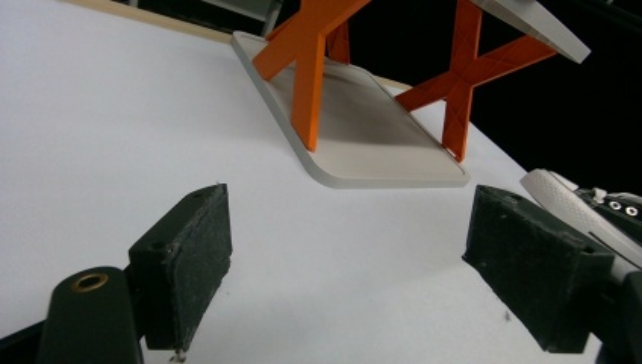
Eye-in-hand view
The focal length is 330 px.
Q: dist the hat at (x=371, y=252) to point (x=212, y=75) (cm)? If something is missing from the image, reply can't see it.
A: can't see it
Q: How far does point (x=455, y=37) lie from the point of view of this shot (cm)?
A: Roughly 41.8 cm
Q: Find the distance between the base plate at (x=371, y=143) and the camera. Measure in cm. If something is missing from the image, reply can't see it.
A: Roughly 34.8 cm
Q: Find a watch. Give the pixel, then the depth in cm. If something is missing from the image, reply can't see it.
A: can't see it
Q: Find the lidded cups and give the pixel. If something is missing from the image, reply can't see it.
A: can't see it
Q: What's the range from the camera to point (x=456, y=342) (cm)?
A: Roughly 20.7 cm
